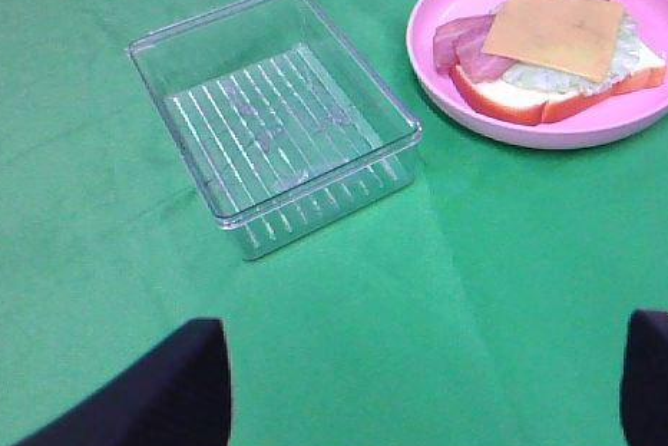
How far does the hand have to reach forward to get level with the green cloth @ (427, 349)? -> 23 centimetres
